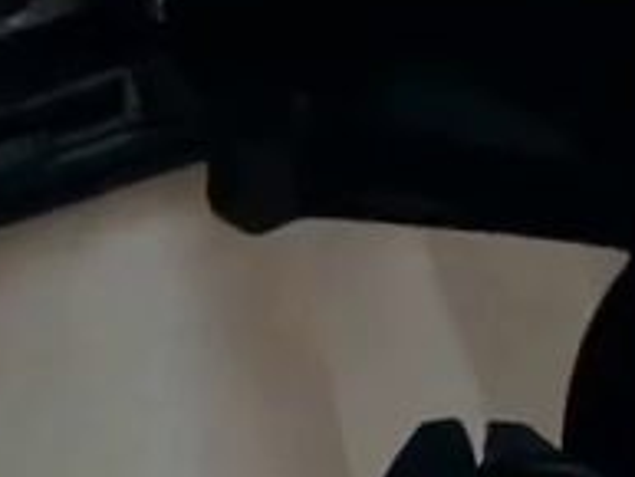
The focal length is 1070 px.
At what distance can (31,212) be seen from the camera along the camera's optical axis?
1.461 feet

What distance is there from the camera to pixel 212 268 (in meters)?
0.39

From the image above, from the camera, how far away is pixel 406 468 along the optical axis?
0.302 feet

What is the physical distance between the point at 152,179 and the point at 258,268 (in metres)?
0.08

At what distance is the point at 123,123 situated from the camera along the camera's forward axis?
1.482 feet

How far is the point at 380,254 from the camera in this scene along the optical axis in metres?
0.38

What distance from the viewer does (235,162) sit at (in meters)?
0.11

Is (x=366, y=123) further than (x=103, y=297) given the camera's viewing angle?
No

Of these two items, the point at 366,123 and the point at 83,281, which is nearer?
the point at 366,123

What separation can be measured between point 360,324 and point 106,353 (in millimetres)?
90

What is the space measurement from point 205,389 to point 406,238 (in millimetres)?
89

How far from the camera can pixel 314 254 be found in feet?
1.26

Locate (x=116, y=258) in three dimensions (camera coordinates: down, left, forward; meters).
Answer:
(0.008, 0.076, 0.412)

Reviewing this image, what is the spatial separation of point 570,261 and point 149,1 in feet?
0.87

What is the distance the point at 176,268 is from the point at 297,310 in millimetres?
59

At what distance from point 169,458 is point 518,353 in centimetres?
11.2

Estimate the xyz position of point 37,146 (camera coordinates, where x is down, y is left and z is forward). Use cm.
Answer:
(-3.7, 11.5, 45.1)

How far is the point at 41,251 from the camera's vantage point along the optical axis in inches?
16.86

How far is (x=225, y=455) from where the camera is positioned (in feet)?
1.07

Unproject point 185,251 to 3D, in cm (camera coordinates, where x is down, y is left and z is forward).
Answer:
(0.6, 4.9, 40.5)
